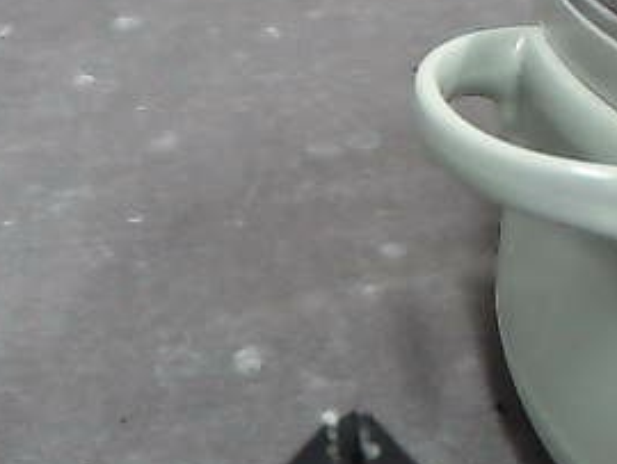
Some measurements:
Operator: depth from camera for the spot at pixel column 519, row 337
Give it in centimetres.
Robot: Depth: 26.6 cm.
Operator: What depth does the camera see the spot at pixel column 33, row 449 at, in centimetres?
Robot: The spot at pixel column 33, row 449 sits about 30.1 cm away.
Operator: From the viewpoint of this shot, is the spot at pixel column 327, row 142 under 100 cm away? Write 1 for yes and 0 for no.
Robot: 1
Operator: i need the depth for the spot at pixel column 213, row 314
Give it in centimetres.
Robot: Depth: 34.8 cm.
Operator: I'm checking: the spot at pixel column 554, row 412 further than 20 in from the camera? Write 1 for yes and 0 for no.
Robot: 0
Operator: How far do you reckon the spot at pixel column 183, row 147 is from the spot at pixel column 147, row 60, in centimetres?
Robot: Somewhere around 9.8 cm.
